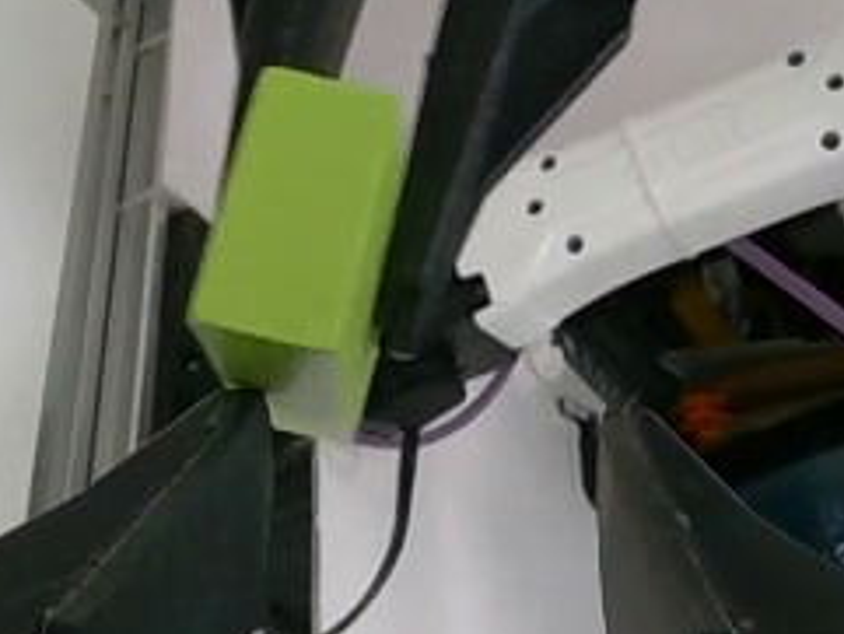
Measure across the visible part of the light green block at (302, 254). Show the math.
True size ≈ 3.3 cm
Edges: (267, 396), (346, 80)
Apparent size = √((346 − 267)² + (396 − 80)²) = 326 px
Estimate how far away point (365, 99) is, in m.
0.13
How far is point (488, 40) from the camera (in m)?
0.15
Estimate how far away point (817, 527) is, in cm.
432.9
